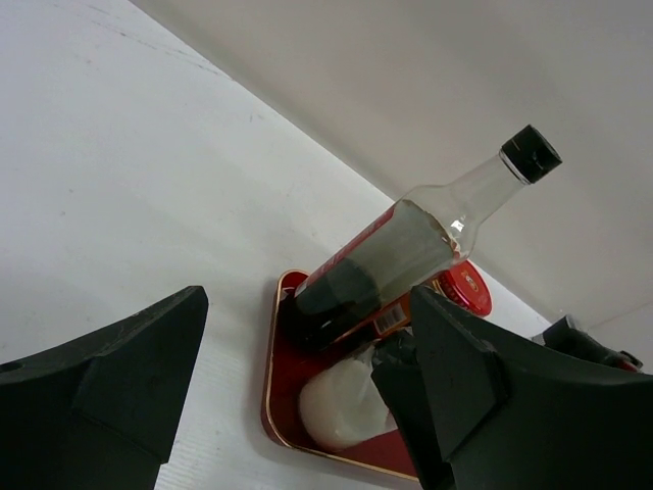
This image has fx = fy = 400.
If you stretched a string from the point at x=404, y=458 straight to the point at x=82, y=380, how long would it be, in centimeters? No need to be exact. 36 centimeters
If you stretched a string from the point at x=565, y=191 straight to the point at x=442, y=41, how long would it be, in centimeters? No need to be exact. 34 centimeters
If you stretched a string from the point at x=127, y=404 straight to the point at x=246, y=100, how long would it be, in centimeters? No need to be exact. 53 centimeters
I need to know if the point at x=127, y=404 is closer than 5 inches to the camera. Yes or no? yes
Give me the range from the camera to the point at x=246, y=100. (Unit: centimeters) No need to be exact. 56 centimeters
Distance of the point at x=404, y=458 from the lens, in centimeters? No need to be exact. 36 centimeters
